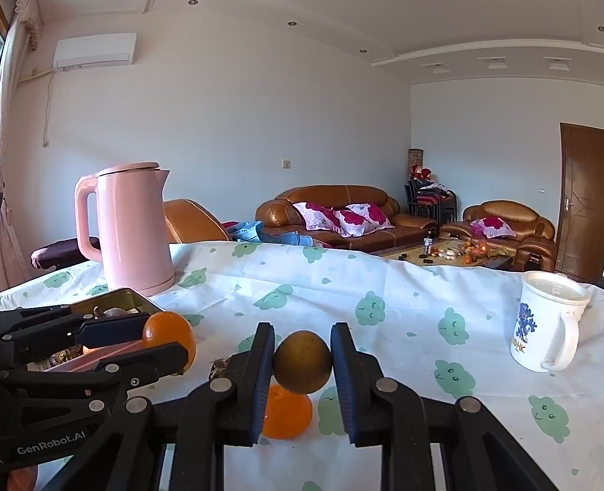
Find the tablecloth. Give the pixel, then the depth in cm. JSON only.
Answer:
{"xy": [388, 310], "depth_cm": 37.9}

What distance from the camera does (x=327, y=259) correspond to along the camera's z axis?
46.0cm

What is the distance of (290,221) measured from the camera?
264.4 centimetres

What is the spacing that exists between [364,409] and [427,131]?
495.5 centimetres

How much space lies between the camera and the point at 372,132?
3.81 m

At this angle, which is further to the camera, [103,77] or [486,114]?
[486,114]

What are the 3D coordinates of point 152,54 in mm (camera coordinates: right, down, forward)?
(-1410, -1844, 1933)

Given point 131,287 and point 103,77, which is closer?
point 131,287

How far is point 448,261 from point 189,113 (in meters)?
2.54

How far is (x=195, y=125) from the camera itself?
2.39 meters

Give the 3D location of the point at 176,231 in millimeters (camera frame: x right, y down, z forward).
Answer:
(-632, -76, 1322)

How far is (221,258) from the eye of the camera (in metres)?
0.51

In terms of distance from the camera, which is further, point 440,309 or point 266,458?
point 440,309

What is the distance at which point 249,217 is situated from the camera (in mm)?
2917

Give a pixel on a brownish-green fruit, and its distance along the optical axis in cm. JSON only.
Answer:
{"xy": [302, 361], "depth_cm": 10.3}

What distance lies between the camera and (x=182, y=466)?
0.04 m

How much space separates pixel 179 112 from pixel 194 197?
2.826ft

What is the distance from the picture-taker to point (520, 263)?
2297 mm

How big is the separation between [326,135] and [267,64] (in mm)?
1157
